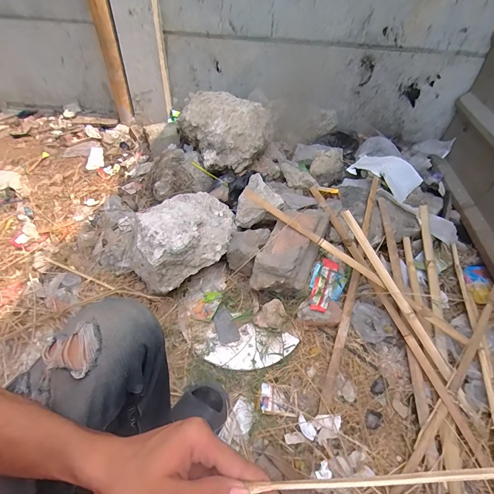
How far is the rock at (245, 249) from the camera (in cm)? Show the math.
Edges: (267, 228), (244, 275)
Actual size ≈ 16.7 cm
Size in pixels = sqrt((267 - 244)^2 + (275 - 228)^2) = 52 px
Focal length ≈ 310 px
Depth = focal length * actual size / size in pixels = 310 * 16.7 / 52 = 99.6 cm
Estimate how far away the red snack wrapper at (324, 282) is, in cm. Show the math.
Edges: (330, 259), (314, 310)
Actual size ≈ 16.7 cm
Size in pixels = sqrt((330 - 314)^2 + (310 - 259)^2) = 53 px
Depth = focal length * actual size / size in pixels = 310 * 16.7 / 53 = 97.7 cm
